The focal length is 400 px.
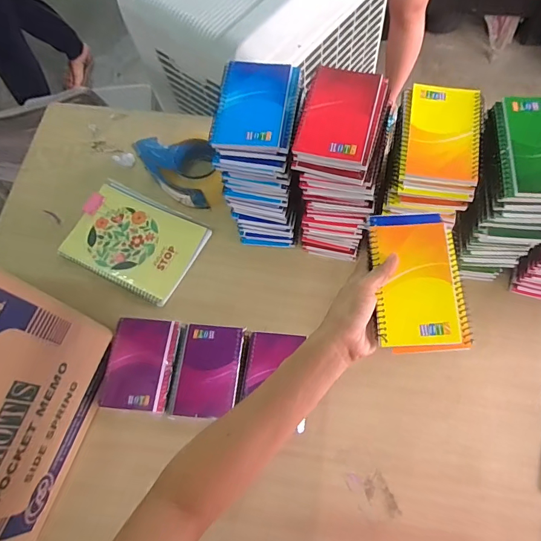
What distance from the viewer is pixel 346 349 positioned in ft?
1.24

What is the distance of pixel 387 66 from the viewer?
1817 mm

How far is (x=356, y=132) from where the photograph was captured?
1.536 feet

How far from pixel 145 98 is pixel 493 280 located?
134.7cm

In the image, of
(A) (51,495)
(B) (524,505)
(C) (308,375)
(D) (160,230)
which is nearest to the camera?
(C) (308,375)

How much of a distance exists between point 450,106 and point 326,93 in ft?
0.49

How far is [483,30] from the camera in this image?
2.33m

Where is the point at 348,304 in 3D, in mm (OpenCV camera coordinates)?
(75, 34, 372)

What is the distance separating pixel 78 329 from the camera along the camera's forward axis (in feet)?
1.77

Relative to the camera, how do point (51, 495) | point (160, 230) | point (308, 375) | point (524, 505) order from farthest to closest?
point (160, 230) → point (51, 495) → point (524, 505) → point (308, 375)

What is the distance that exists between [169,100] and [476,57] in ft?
6.64

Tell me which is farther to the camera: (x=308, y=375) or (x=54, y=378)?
(x=54, y=378)

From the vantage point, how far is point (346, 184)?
18.98 inches

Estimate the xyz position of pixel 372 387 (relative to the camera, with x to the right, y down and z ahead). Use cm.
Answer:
(15.4, 17.7, 57.2)

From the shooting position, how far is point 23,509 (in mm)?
519

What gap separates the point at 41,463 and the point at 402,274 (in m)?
0.52

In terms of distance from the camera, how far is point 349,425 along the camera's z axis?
1.851ft

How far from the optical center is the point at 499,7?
2.25 metres

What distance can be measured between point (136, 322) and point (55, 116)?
0.51 metres

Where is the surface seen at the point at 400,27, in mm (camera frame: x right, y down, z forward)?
(544, -992, 1688)

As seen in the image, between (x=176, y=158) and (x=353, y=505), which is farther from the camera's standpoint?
(x=176, y=158)

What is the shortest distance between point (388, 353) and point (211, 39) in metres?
0.64

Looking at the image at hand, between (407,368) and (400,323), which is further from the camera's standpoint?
(407,368)
